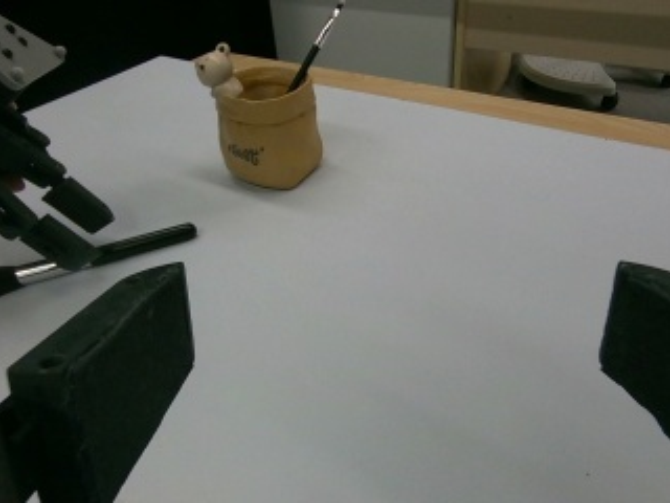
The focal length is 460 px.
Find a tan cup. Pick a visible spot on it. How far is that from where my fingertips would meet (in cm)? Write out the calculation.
Where the fingertips would meet: pixel (391, 277), depth ≈ 11.2 cm
Tan cup: pixel (271, 141), depth ≈ 34.2 cm
Ahead = object depth − fingertip depth = 34.2 − 11.2 = 23.0 cm
Right of the fingertips ≈ -7.2 cm
Down from the fingertips ≈ -8.9 cm
Distance = √(ahead² + right² + down²) = √(23.0² + (-7.2)² + (-8.9)²) = 25.7 cm
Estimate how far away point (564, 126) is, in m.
0.454
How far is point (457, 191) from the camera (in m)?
0.352
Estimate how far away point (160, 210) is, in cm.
36.4
